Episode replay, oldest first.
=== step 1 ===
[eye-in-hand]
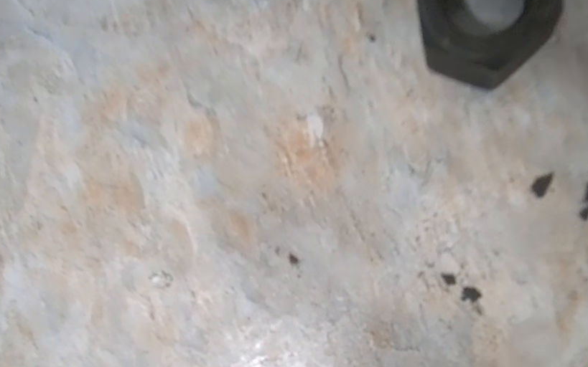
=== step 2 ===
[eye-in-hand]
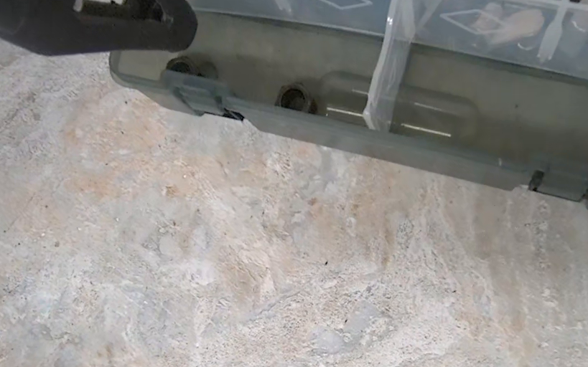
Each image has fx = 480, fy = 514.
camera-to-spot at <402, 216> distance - 27.8 cm
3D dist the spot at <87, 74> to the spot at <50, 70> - 2.8 cm
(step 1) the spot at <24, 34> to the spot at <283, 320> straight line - 7.7 cm
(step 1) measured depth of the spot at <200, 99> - 10.3 cm
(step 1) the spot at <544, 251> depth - 7.9 cm
